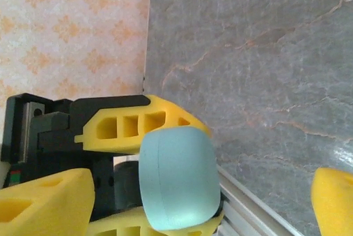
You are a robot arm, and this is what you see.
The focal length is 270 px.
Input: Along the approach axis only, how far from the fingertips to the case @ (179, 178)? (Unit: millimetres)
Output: 8
